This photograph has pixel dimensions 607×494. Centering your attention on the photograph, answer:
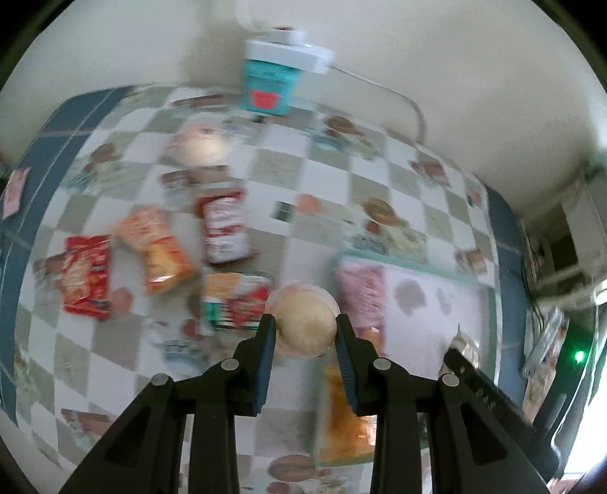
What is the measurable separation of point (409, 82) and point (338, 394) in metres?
0.456

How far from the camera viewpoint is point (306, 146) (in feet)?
1.024

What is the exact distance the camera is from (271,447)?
18.4 cm

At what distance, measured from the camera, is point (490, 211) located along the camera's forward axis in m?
0.402

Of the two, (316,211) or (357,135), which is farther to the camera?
(357,135)

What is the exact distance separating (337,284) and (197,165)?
21.5 cm

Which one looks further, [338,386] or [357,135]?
[357,135]

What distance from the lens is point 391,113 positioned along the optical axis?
347 millimetres

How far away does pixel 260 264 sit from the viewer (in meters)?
0.243

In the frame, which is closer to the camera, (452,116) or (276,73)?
(276,73)

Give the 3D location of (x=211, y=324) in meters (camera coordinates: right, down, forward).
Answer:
(-0.081, 0.056, 0.190)

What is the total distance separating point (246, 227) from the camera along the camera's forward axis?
0.825ft

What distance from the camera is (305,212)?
0.275 meters

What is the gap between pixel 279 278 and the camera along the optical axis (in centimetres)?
24.3

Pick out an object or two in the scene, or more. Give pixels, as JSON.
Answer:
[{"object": "cream wall", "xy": [455, 57]}]

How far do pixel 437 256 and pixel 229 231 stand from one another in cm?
29.0

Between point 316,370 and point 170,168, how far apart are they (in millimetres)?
299

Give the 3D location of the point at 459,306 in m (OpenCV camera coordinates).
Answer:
(0.239, 0.068, 0.293)
